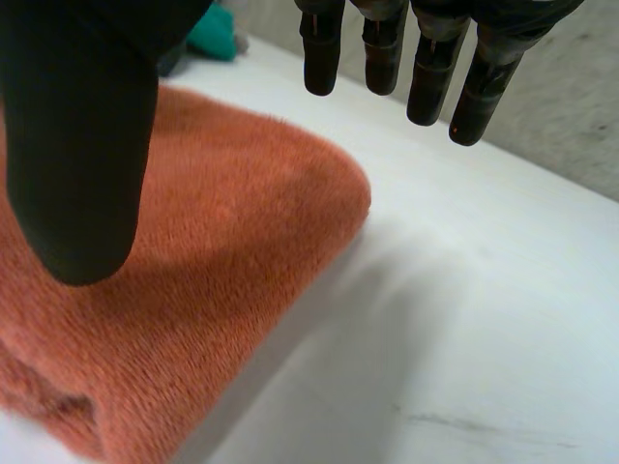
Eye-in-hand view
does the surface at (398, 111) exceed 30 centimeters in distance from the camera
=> Yes.
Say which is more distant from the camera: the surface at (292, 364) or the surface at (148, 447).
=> The surface at (292, 364).
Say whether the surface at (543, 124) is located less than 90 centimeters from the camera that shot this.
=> Yes.
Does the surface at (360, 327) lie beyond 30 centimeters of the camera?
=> No.
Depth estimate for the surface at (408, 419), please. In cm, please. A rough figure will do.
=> ~16 centimeters.
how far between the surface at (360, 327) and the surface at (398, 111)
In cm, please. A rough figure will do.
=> ~49 centimeters.
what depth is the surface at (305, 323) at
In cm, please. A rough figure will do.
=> ~19 centimeters.
